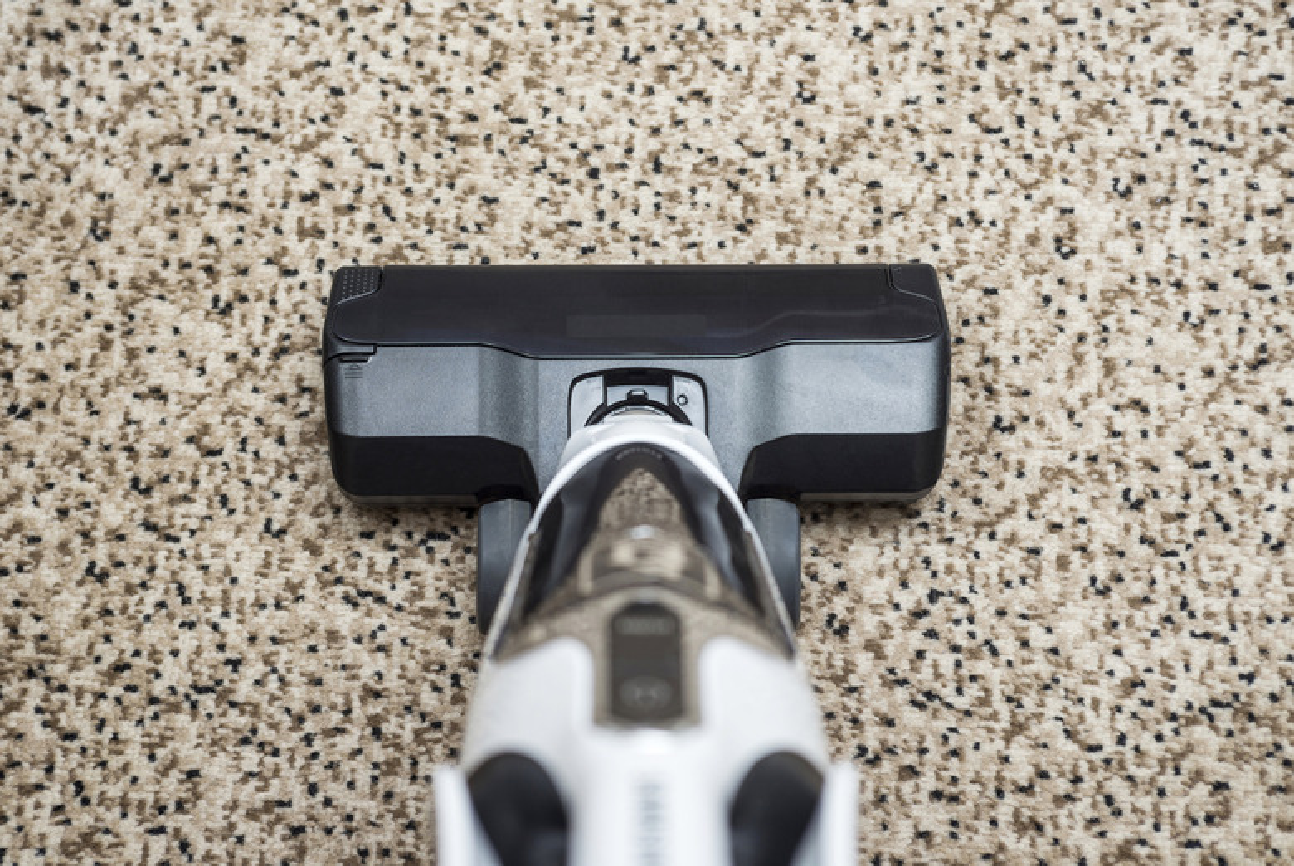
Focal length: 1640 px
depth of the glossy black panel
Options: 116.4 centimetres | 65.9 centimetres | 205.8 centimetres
65.9 centimetres
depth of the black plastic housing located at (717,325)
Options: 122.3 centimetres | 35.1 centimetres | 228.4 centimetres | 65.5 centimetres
65.5 centimetres
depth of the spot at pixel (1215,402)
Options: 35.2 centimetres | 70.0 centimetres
70.0 centimetres
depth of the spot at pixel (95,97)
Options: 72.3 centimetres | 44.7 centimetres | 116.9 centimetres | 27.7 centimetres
72.3 centimetres
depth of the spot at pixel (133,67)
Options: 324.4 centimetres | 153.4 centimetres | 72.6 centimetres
72.6 centimetres
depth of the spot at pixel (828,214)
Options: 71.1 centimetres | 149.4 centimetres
71.1 centimetres
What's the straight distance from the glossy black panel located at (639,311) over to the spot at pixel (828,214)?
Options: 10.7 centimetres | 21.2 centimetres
10.7 centimetres
